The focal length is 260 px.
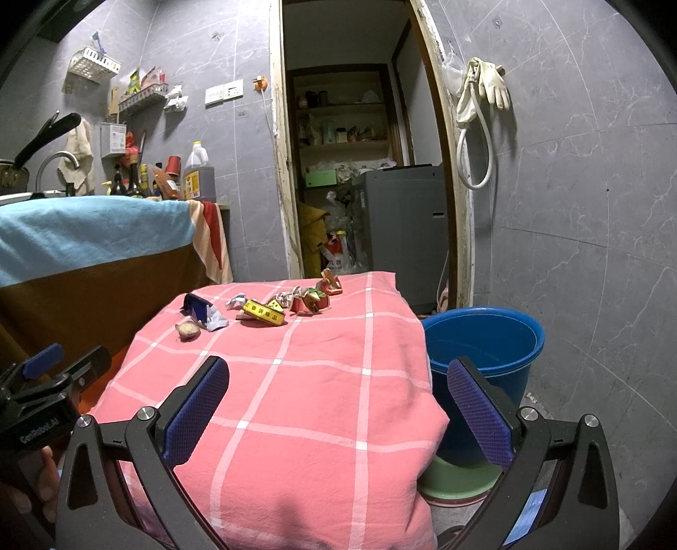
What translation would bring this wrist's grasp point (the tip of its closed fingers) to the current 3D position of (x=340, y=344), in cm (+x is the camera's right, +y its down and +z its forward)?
(0.5, 3.9, 18.2)

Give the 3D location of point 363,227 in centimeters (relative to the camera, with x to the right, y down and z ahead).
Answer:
(15.7, -31.9, 148.5)

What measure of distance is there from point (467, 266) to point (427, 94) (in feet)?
3.914

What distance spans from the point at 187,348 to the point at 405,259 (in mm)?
1218

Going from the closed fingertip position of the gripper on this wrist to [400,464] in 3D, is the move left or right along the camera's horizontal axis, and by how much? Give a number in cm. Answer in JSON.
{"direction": "right", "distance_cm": 5.0}

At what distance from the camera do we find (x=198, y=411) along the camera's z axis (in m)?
0.076

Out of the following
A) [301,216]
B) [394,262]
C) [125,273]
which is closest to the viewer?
[125,273]

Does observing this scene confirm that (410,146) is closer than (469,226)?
No

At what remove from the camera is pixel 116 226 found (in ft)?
1.079

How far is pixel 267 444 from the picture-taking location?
17.5 centimetres

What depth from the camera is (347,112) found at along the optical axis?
1.959 m

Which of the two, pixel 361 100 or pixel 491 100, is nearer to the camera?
pixel 491 100

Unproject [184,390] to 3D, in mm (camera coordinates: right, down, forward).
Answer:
(-55, 39, 77)

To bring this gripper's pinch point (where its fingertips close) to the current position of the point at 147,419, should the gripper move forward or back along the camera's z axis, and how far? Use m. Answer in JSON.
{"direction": "back", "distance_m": 0.072}

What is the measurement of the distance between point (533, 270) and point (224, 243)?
106.0cm

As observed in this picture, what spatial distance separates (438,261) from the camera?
1.379 metres

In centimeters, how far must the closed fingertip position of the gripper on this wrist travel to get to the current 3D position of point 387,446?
12.4

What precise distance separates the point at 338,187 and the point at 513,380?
181.8 cm

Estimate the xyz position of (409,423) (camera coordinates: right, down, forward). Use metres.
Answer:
(0.069, 0.134, 0.213)

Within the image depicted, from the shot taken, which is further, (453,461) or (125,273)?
(453,461)

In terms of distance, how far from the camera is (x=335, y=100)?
6.341ft

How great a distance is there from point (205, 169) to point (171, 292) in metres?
0.458

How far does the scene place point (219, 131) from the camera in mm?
837

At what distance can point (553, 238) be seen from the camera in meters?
0.579

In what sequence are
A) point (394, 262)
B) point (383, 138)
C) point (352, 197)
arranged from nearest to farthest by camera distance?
1. point (394, 262)
2. point (352, 197)
3. point (383, 138)

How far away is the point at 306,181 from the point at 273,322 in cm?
183.4

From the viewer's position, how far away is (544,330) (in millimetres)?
647
